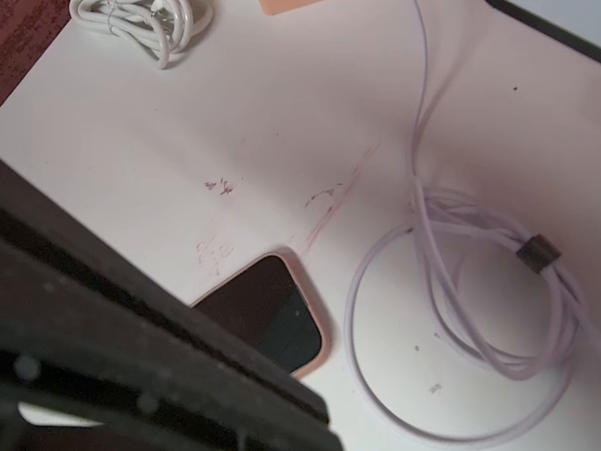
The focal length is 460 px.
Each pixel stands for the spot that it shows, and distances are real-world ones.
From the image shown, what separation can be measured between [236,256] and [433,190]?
0.130 m

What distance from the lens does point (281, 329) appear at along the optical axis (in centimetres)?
26.5

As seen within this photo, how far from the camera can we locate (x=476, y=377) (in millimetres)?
234

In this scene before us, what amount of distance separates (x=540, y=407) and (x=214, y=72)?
32.0cm

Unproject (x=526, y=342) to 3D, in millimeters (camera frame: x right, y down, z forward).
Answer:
(111, 55, 234)

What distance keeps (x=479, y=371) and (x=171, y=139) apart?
0.903 feet

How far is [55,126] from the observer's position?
1.420ft

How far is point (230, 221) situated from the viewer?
321 mm

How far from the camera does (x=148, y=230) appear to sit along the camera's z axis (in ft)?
1.123

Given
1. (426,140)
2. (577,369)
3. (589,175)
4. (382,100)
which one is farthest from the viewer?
(382,100)

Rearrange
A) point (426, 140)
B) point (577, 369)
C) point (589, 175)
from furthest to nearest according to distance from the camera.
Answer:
point (426, 140) → point (589, 175) → point (577, 369)

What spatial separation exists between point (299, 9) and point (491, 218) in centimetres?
22.9

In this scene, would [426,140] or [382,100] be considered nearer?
[426,140]

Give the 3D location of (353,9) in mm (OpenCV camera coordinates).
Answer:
(38, -152, 364)

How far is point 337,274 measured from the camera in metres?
0.279

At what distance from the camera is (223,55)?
1.287ft

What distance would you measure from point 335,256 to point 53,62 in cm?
39.0

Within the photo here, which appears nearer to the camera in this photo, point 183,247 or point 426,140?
point 426,140

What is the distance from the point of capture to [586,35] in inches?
8.82

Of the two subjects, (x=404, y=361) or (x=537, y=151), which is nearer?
(x=404, y=361)

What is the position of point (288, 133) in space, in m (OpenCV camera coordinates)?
(-0.010, -0.061, 0.336)

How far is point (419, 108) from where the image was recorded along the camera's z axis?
29.9 cm

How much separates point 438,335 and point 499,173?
9.5 cm
